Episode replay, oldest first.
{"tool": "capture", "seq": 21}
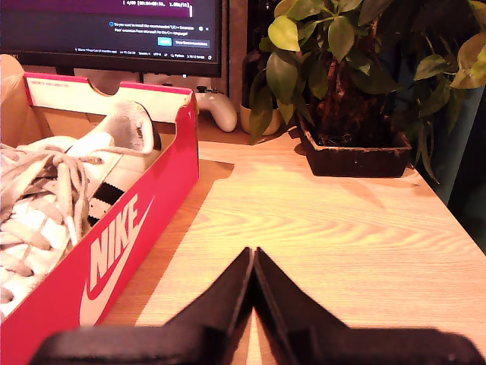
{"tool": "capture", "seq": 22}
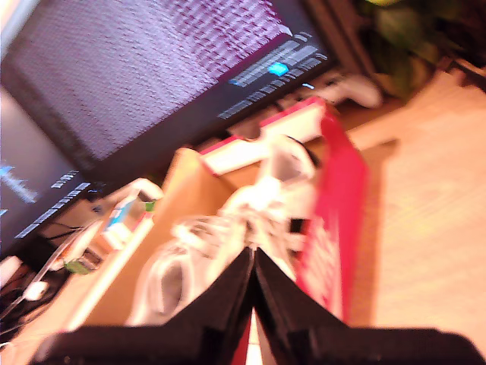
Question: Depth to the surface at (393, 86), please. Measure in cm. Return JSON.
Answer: {"answer_cm": 47.0}

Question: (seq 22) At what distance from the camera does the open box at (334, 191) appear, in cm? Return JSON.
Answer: {"answer_cm": 33.2}

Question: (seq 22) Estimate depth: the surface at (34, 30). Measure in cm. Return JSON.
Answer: {"answer_cm": 52.7}

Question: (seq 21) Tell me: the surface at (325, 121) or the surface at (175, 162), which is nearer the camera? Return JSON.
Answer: {"answer": "surface at (175, 162)"}

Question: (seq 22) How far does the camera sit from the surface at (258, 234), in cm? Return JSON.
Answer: {"answer_cm": 29.0}

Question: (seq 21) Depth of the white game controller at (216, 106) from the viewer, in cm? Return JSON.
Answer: {"answer_cm": 54.6}

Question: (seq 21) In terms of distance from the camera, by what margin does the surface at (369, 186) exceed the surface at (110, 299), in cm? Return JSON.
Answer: {"answer_cm": 16.9}

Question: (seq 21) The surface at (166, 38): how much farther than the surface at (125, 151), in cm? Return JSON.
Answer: {"answer_cm": 12.7}

